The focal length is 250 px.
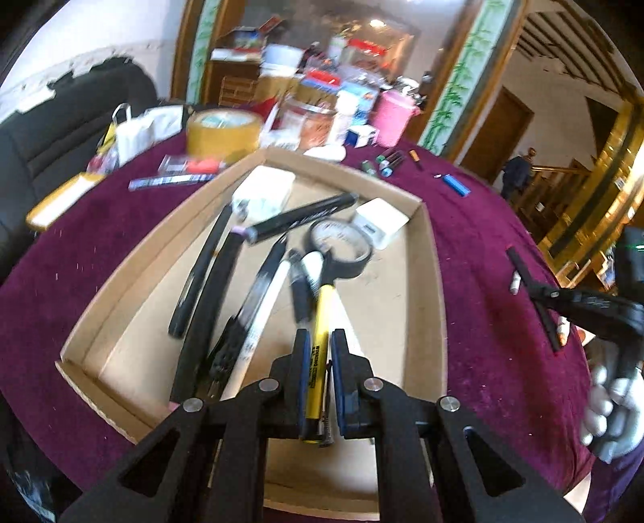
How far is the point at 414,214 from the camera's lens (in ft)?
0.907

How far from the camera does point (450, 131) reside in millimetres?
1142

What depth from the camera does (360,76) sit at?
1.265ft

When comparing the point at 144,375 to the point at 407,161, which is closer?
the point at 144,375

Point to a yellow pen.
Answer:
(318,342)

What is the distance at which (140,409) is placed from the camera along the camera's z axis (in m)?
0.099

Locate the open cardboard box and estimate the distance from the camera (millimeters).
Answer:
[437,306], 168 millimeters

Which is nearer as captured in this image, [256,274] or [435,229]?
[256,274]

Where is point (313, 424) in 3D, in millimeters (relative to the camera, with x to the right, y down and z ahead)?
(-3, 64, 89)

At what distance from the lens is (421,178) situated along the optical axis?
0.458m

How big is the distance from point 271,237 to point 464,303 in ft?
0.710

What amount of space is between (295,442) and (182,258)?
0.156 m

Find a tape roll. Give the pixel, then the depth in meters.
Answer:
[223,135], 0.259 meters

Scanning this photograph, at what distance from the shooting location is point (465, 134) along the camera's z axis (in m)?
1.037

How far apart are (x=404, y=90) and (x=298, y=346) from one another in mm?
576

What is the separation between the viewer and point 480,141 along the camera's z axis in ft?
11.495

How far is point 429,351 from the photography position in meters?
0.150

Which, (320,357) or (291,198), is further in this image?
(291,198)

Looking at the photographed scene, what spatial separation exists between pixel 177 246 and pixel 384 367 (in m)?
0.180

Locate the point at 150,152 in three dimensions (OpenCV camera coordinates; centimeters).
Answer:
(-24.4, -17.0, 26.5)
